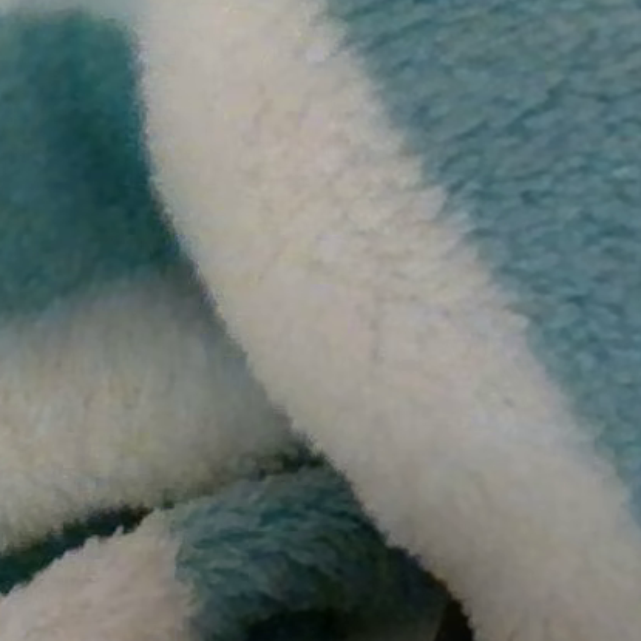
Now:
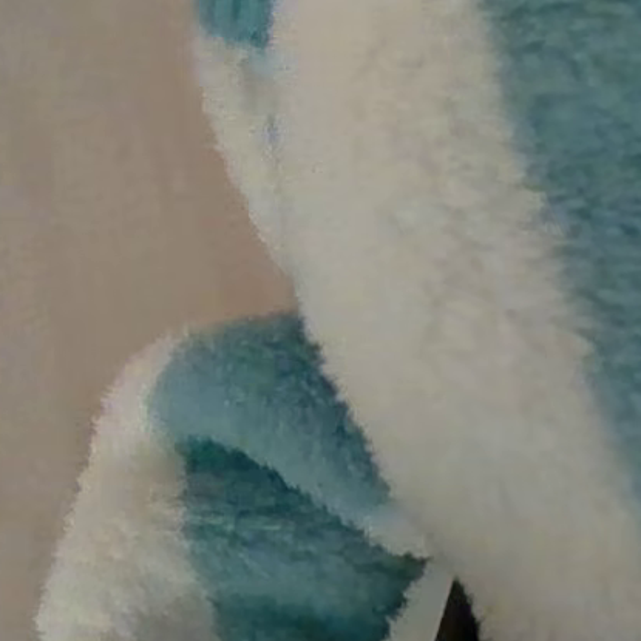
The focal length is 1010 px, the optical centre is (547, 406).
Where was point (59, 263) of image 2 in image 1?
out of view
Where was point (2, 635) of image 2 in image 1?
out of view
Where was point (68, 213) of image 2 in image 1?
out of view
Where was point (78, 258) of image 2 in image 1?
out of view
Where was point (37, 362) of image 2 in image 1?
out of view
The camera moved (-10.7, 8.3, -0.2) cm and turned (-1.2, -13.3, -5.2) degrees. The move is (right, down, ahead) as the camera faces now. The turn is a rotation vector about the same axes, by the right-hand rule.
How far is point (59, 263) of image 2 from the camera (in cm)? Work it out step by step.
Match in image 1: out of view, so can't triangulate
Depth ≈ 19.1 cm
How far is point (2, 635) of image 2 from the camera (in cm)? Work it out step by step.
Match in image 1: out of view, so can't triangulate
Depth ≈ 15.7 cm
